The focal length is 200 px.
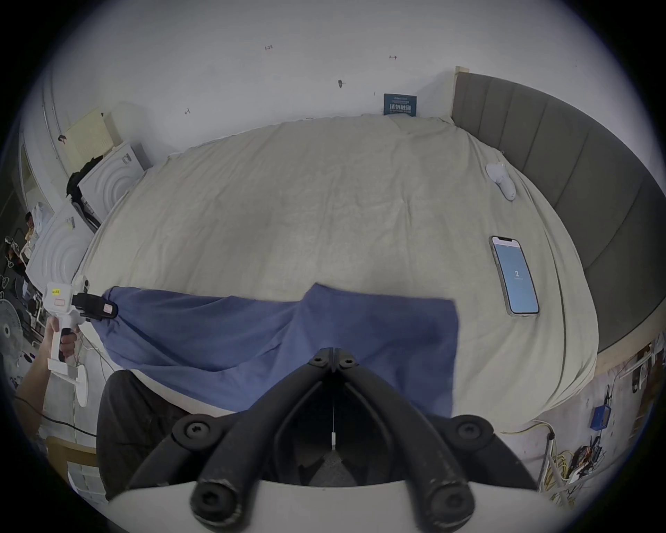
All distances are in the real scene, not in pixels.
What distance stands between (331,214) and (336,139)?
37.1 cm

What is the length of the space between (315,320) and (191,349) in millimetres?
187

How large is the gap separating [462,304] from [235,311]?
1.007 ft

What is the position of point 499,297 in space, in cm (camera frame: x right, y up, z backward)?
(24.0, -4.5, -21.5)

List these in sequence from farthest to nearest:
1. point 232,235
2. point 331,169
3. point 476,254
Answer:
1. point 331,169
2. point 232,235
3. point 476,254

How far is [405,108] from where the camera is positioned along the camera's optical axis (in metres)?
0.781

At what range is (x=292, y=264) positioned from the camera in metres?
0.285

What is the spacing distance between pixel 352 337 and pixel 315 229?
181 millimetres

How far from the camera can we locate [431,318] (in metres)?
0.218

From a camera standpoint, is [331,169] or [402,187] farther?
[331,169]

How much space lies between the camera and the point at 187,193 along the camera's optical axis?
0.477 meters

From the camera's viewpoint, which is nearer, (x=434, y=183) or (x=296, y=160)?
(x=434, y=183)

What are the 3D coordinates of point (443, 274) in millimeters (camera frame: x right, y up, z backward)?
(154, -11, -248)

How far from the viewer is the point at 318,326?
22.7cm

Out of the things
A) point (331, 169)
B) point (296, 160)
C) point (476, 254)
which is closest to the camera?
point (476, 254)

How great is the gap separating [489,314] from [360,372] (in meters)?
0.237

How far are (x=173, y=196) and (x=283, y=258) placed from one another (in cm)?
53.9

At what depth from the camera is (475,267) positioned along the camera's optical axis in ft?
0.808

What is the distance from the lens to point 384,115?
78.2 cm

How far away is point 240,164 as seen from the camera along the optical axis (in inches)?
20.39

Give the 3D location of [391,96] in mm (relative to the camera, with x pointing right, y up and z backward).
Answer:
(301, 880, -743)

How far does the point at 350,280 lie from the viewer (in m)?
0.260
